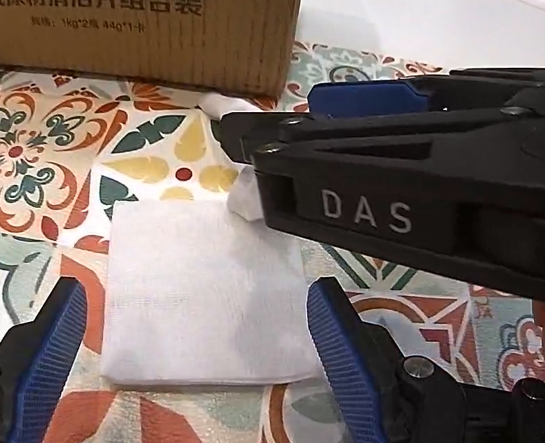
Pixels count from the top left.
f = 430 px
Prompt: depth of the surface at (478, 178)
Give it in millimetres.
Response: Maybe 58 mm.

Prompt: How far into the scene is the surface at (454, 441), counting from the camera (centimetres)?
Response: Close to 6.6 cm.

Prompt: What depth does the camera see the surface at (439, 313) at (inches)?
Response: 6.7 in or so.

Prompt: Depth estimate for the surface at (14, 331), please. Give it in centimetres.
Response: Looks like 8.6 cm.

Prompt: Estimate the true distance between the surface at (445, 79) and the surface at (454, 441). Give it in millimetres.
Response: They're about 122 mm apart.

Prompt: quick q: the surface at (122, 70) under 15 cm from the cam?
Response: no

